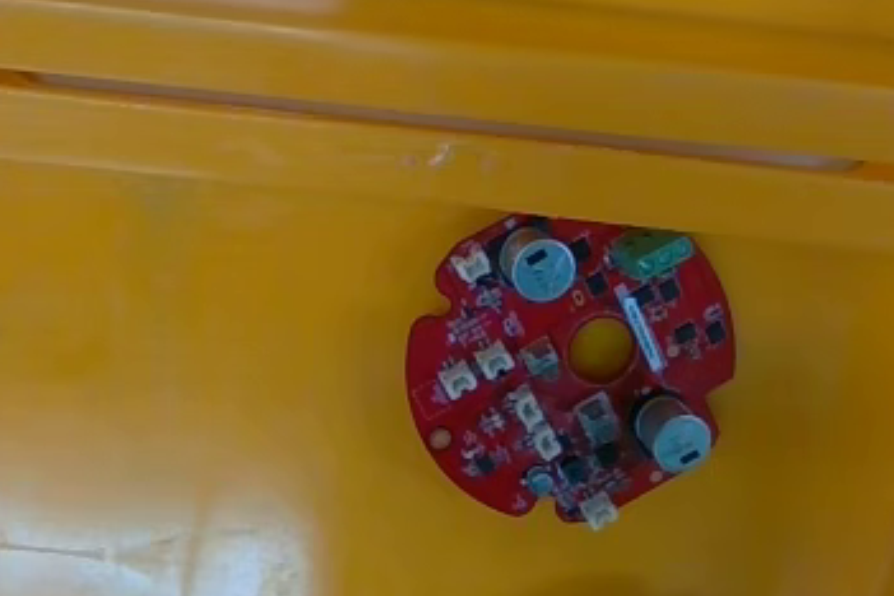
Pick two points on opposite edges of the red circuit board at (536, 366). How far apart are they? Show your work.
Physical size: about 8.7 cm
Opposite edges: (407, 351), (713, 387)
Apparent size = sqrt((713 - 407)^2 + (387 - 351)^2) = 308 px
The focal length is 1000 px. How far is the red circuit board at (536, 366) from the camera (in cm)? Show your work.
Distance = focal length * physical size / apparent size = 1000 * 8.7 / 308 = 28.2 cm
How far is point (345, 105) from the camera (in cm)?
19.5
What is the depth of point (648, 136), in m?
0.196
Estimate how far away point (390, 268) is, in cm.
27.0
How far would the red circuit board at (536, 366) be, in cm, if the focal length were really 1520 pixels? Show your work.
Distance = focal length * physical size / apparent size = 1520 * 8.7 / 308 = 42.9 cm
